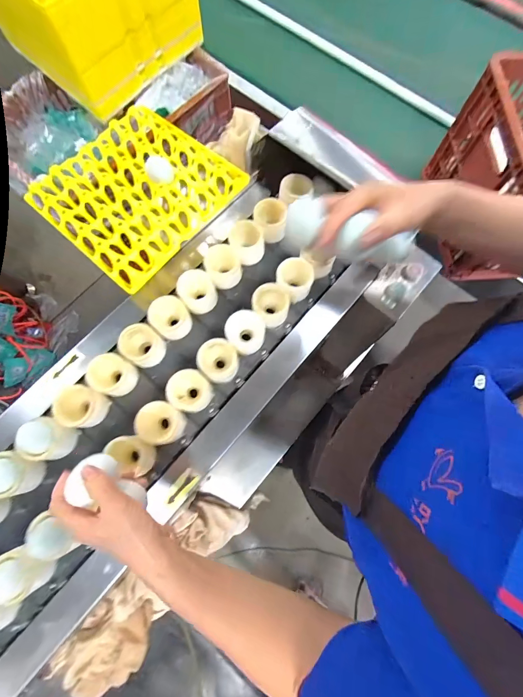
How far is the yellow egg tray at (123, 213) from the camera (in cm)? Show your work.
Opposite edges: (76, 247), (193, 138)
Real size ≈ 28.4 cm
Size in pixels = √((193 - 76)² + (247 - 138)²) = 160 px
Focal length ≈ 310 px
Depth = focal length · real size / size in pixels = 310 · 28.4 / 160 = 55.0 cm
